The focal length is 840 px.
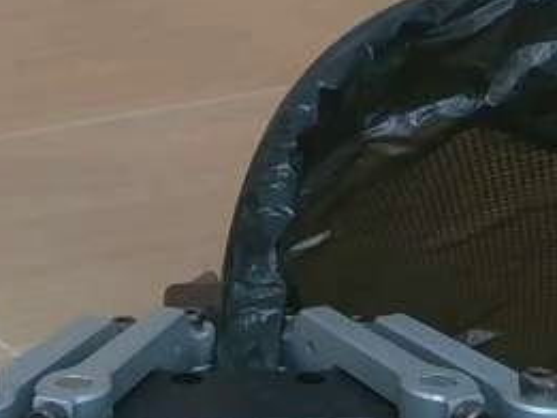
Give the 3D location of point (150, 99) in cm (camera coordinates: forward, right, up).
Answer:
(55.8, -8.6, 7.3)

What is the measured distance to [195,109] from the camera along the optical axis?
558 millimetres

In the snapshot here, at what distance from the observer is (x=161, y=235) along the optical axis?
1.685ft

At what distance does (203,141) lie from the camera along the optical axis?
0.548m

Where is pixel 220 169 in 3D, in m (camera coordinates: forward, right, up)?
(0.540, -0.037, 0.025)

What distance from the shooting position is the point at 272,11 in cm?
60.5

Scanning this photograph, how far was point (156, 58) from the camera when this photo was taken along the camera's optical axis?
57.3cm

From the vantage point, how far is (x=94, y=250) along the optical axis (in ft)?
1.653

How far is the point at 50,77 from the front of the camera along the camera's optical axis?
1.823ft

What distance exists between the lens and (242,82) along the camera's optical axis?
57.3 cm

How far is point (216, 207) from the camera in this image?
52.8cm
